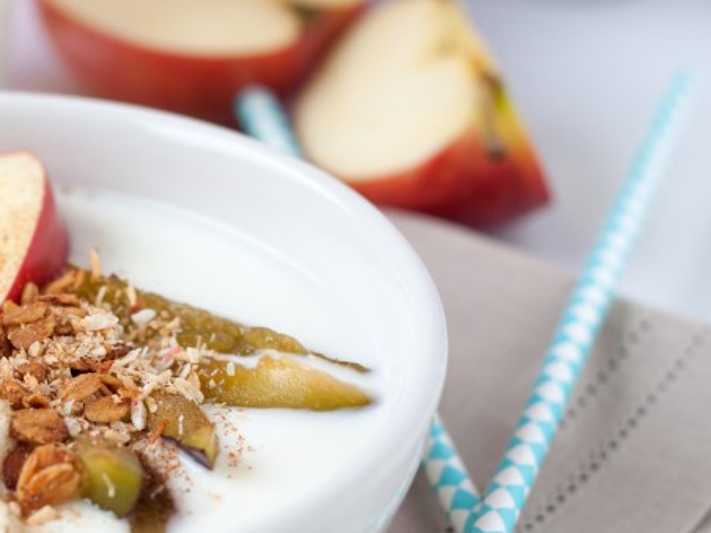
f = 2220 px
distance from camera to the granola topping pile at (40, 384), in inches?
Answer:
14 in
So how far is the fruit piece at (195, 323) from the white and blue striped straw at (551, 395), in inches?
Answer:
3 in
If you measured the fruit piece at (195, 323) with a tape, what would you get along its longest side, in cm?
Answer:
5 cm
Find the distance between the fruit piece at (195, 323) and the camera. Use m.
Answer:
0.38 m
